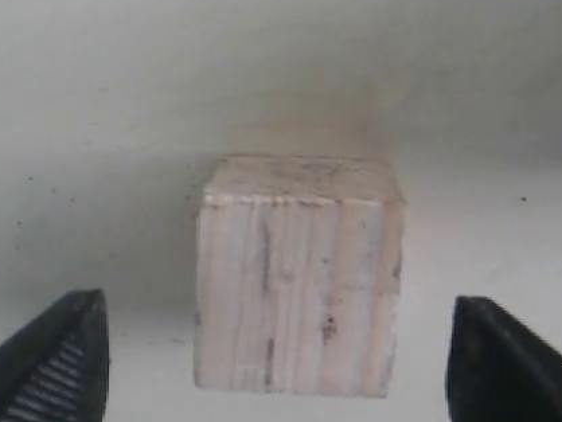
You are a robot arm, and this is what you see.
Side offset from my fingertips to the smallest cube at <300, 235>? right by 0.4 cm
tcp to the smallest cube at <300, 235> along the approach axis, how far 3.8 cm
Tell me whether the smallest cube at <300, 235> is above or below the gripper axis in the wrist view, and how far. up by 0.2 cm
